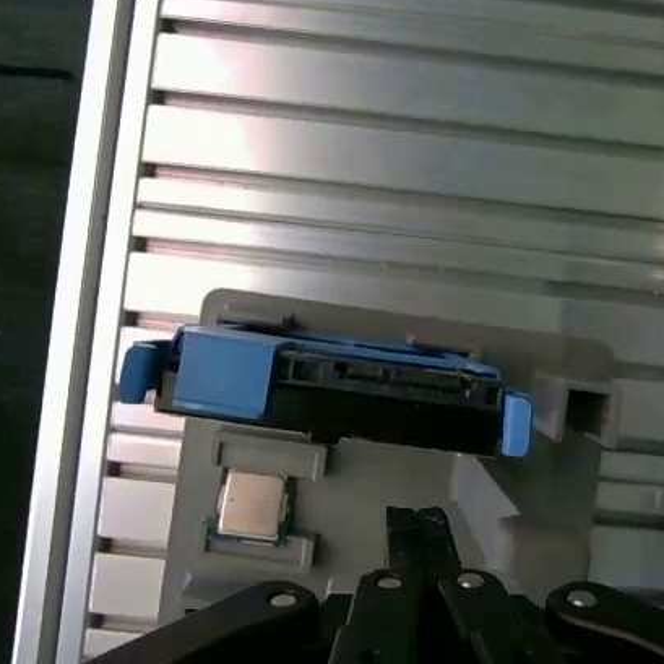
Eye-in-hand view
What width must the gripper clear to close on the chip @ (x=252, y=502) (centimetres)? A rough figure will do.

3 cm

Now determine: the chip @ (x=252, y=502) or the disk @ (x=333, y=390), which is farther from the camera?

the chip

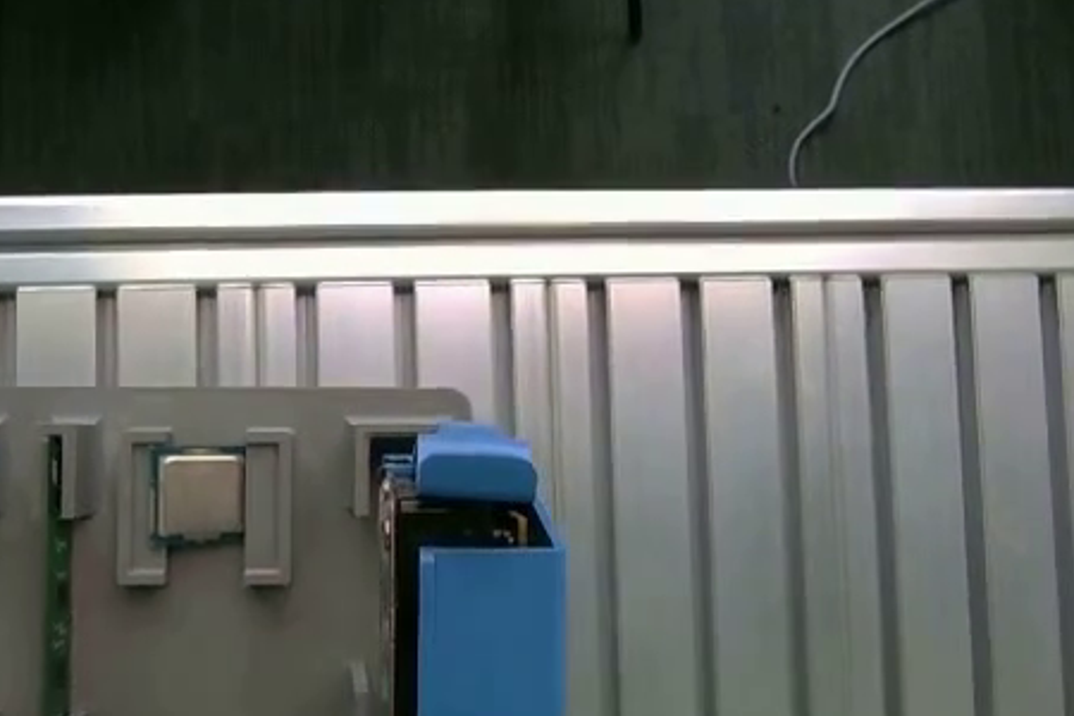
What width must the gripper clear to close on the processor @ (x=201, y=497) (centimetres)? A rough figure will do.

3 cm

Now determine: the disk @ (x=483, y=619) or the memory stick @ (x=58, y=609), which is farther from the camera?

the memory stick

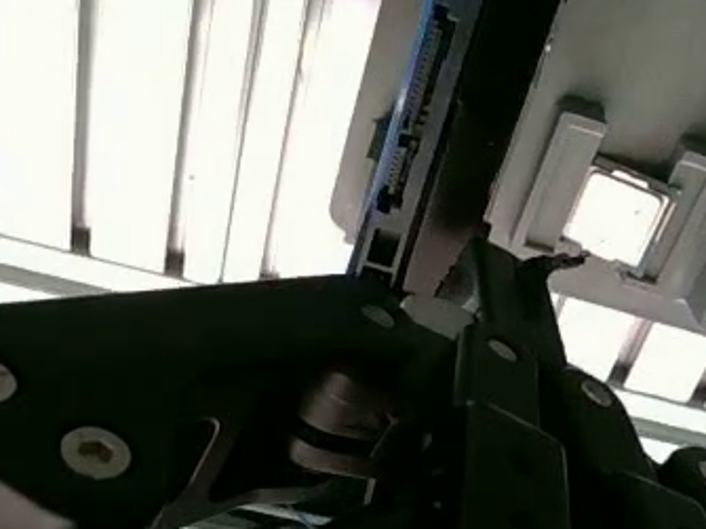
What width must the gripper clear to close on the processor chip @ (x=620, y=213) (centimetres)? A rough figure will do.

3 cm

